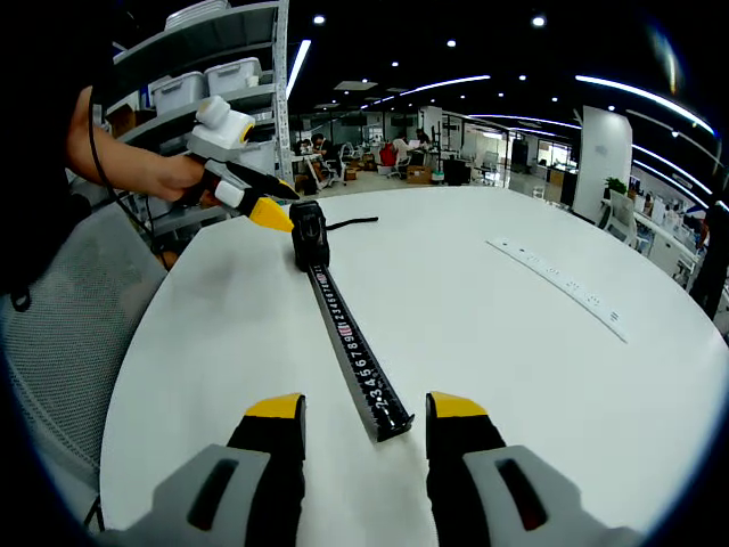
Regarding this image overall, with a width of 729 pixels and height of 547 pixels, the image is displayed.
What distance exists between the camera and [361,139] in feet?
17.570

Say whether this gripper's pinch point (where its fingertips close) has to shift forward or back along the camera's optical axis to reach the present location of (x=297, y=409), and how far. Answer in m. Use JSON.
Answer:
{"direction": "back", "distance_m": 0.039}

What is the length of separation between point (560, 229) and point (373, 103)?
6525 mm

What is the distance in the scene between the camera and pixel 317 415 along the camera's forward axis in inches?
5.76

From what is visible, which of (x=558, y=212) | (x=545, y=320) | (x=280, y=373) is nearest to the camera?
(x=280, y=373)

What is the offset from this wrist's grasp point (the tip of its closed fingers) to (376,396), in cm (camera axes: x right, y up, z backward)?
(0.1, -1.5, -2.2)

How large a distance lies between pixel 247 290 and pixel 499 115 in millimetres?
7139

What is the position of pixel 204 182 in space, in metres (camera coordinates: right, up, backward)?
(-0.189, 0.113, -0.211)

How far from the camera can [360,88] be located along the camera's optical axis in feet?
14.138

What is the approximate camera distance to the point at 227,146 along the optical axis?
0.207m

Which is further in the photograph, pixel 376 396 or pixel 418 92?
pixel 418 92

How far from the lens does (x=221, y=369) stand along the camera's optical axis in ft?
0.571

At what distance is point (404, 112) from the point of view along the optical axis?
5.319 metres

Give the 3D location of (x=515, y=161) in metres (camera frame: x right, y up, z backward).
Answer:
(3.749, 3.086, -4.799)

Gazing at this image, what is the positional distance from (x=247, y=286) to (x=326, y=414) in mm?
208

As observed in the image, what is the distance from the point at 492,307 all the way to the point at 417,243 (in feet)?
0.568

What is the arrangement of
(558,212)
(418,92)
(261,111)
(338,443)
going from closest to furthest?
(338,443) → (558,212) → (261,111) → (418,92)

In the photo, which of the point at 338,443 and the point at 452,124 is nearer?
the point at 338,443

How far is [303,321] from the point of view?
229mm

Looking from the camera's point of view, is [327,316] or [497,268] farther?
[497,268]

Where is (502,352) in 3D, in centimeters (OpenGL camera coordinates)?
(11.9, -6.3, -18.4)

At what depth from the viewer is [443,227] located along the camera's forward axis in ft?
1.435

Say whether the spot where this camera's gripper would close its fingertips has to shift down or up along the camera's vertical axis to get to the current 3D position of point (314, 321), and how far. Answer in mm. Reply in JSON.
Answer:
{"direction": "up", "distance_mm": 22}

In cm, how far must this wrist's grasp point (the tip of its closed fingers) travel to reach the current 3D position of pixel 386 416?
2.5

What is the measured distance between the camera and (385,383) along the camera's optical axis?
0.512 feet

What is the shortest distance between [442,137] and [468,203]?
5.672m

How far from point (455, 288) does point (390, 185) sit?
4.360m
